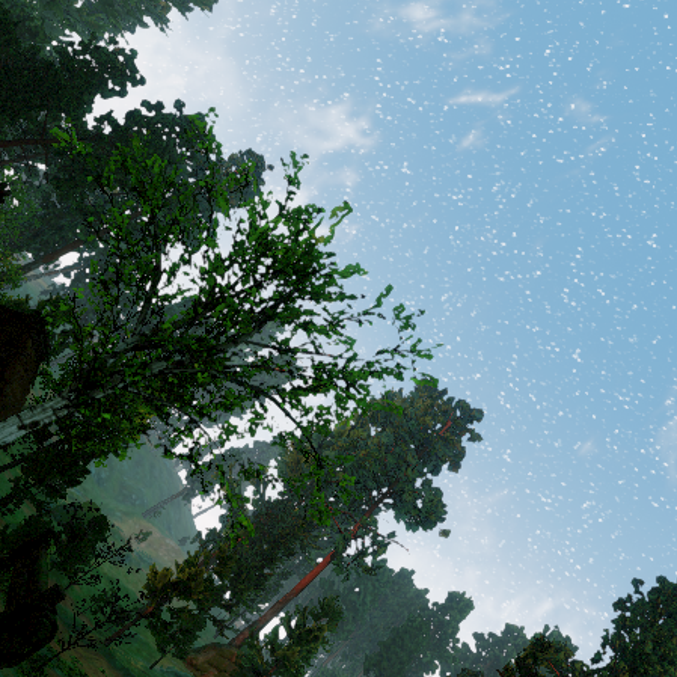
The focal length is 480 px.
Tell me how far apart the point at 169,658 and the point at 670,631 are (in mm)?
60013

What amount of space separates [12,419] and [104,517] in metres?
25.3

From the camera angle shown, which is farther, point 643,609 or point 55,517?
point 55,517

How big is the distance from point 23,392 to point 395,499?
60.8m

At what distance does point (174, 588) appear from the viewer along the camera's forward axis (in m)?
36.7

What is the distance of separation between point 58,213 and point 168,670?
220 ft

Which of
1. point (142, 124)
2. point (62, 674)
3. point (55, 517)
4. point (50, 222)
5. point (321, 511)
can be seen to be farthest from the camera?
point (50, 222)

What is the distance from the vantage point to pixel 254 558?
221 ft

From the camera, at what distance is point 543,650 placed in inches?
1614

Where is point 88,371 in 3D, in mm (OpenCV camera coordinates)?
(-6925, 986, 13327)

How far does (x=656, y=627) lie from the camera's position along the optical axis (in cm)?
5388

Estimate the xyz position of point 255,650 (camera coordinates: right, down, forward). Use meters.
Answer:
(-9.24, 35.01, 51.53)

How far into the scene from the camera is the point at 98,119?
63927mm

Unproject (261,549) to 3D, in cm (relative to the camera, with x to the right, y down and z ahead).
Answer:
(-1101, 3053, 6719)

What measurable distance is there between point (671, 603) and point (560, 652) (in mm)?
14758

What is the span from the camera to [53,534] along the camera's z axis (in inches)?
283

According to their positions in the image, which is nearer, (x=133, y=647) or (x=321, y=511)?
(x=321, y=511)

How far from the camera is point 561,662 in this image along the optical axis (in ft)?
179

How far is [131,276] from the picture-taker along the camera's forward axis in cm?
1366

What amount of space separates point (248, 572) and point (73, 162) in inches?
2337

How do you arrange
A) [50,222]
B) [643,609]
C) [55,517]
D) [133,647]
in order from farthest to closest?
[50,222]
[55,517]
[643,609]
[133,647]

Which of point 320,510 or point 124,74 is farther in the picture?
point 124,74

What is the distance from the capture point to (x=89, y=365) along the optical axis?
43.7 feet
